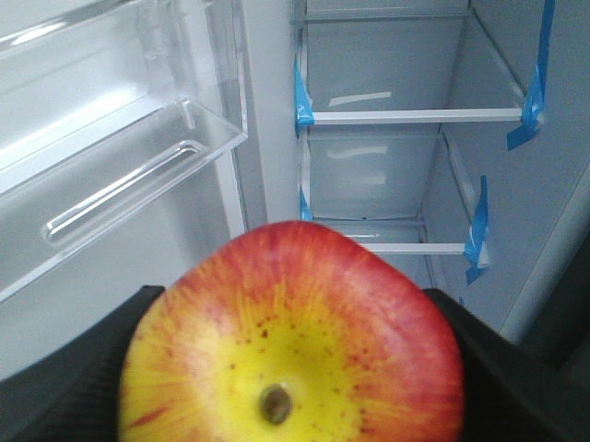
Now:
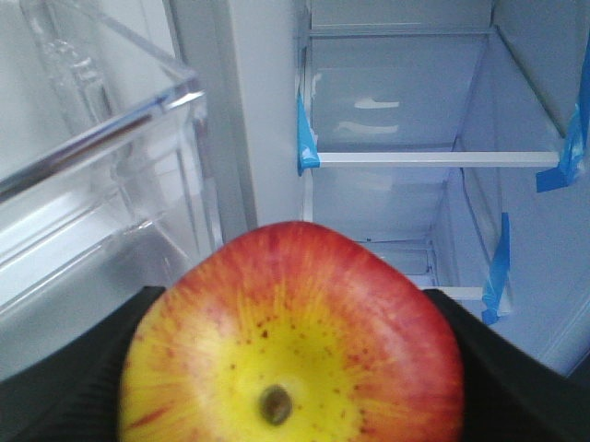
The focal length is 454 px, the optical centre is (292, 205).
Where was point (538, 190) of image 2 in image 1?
[509, 148]
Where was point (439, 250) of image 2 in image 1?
[429, 222]
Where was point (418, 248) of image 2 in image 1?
[410, 222]
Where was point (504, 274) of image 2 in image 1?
[483, 230]
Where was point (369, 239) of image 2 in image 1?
[364, 218]
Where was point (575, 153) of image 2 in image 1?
[535, 107]
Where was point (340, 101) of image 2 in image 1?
[334, 82]
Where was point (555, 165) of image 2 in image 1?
[519, 118]
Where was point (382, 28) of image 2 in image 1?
[371, 12]
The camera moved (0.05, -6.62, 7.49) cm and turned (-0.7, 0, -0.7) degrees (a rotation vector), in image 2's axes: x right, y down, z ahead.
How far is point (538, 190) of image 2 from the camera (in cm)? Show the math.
Match in image 1: (509, 148)
Lens distortion: small
Corrected for the turn = (509, 148) rotated by (0.7, 0, 0.7) degrees = (510, 145)
Shift in y = 145 - 190 = -45 px
Pixels from centre = 145 - 205 = -60 px
Depth = (focal length * move down - pixels from centre * move ahead) / shift = (454 * (-6.62) - (-60) * 7.49) / (-45) = (-3005.48 - (-449.4)) / (-45) = -2556.08 / (-45) = 56.8 cm
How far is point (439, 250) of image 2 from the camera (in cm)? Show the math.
Match in image 1: (429, 222)
Lens distortion: small
Corrected for the turn = (429, 222) rotated by (0.7, 0, 0.7) degrees = (429, 218)
Shift in y = 218 - 250 = -32 px
Pixels from centre = 218 - 205 = 13 px
Depth = (focal length * move down - pixels from centre * move ahead) / shift = (454 * (-6.62) - 13 * 7.49) / (-32) = (-3005.48 - 97.37) / (-32) = -3102.85 / (-32) = 97.0 cm
